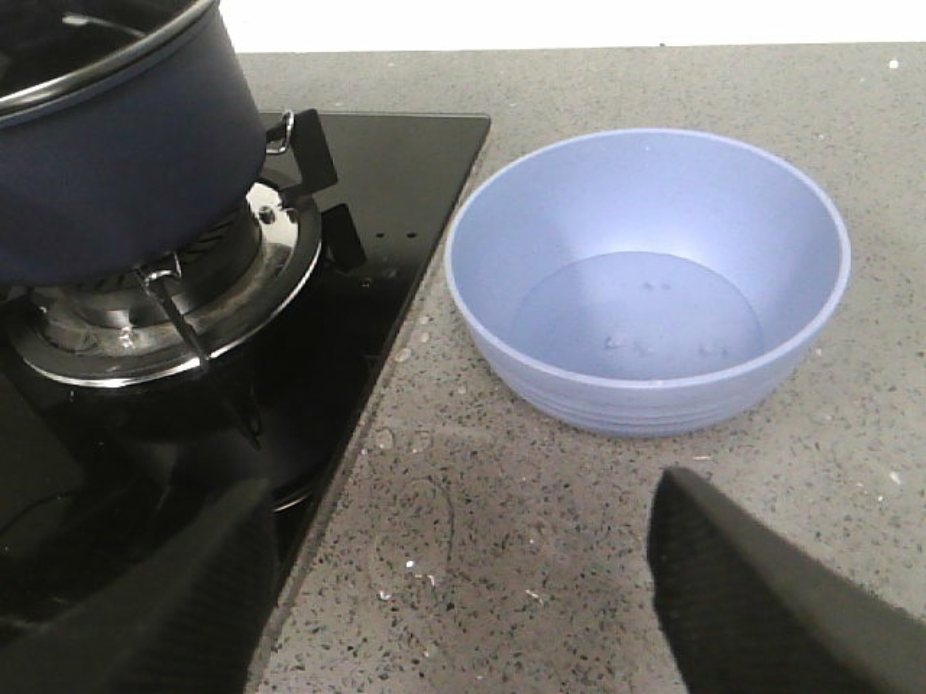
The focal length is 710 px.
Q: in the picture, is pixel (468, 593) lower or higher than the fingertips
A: lower
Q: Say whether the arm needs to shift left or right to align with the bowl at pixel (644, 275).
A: right
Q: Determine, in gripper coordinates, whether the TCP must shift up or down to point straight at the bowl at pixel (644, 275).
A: down
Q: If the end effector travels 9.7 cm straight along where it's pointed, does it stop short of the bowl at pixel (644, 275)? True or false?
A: true
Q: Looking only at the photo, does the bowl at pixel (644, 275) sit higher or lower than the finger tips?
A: higher
